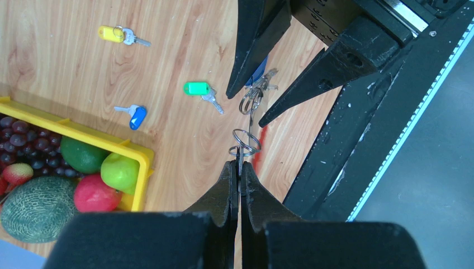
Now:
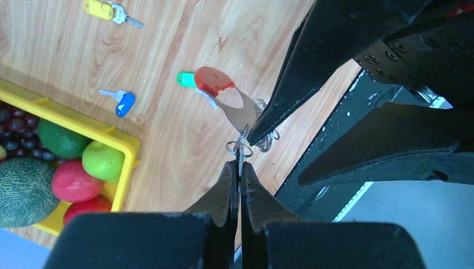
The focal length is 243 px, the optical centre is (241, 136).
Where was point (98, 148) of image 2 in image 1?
[114, 160]
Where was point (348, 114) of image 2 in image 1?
[349, 105]
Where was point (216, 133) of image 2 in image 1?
[224, 137]
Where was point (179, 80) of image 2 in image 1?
[185, 90]
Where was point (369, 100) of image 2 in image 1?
[368, 90]
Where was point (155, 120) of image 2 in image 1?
[166, 130]
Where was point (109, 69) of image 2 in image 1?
[122, 87]
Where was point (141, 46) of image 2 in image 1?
[150, 63]
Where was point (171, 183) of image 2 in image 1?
[185, 191]
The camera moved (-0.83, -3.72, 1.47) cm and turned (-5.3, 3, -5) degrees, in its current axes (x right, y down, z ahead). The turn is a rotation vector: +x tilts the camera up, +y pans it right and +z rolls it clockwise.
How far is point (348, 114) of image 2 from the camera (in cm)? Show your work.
Match in image 1: (349, 105)
Lens distortion: small
Corrected for the turn = (349, 105) rotated by (5.3, -3, 5) degrees = (339, 92)
Parallax in y = 92 − 114 = -22 px
Pixels from centre = 92 − 136 = -44 px
Depth = (focal length × move down − pixels from centre × move ahead) ÷ parallax = (243 × (-3.72) − (-44) × 1.47) ÷ (-22) = (-903.96 − (-64.68)) ÷ (-22) = -839.28 ÷ (-22) = 38.1 cm
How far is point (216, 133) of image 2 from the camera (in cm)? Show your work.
Match in image 1: (224, 137)
Lens distortion: small
Corrected for the turn = (224, 137) rotated by (5.3, -3, 5) degrees = (212, 112)
Parallax in y = 112 − 133 = -21 px
Pixels from centre = 112 − 136 = -24 px
Depth = (focal length × move down − pixels from centre × move ahead) ÷ parallax = (243 × (-3.72) − (-24) × 1.47) ÷ (-21) = (-903.96 − (-35.28)) ÷ (-21) = -868.68 ÷ (-21) = 41.4 cm
